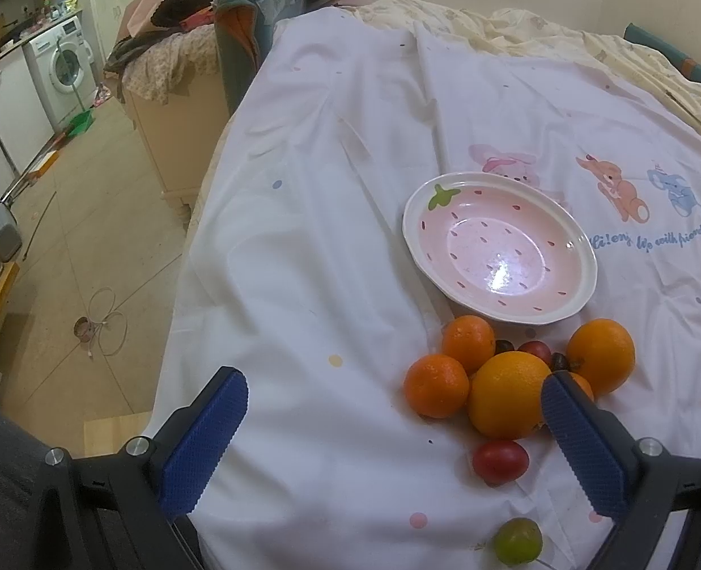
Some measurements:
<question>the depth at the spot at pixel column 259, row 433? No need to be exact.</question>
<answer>20 centimetres</answer>
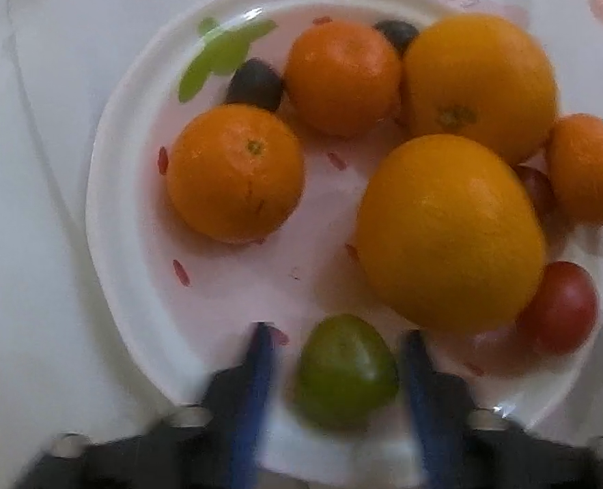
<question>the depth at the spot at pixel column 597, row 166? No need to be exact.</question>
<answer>12 centimetres</answer>
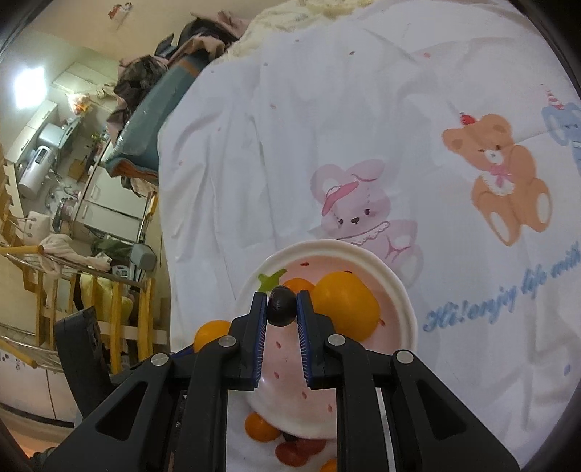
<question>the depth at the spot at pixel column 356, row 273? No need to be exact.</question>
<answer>20 centimetres</answer>
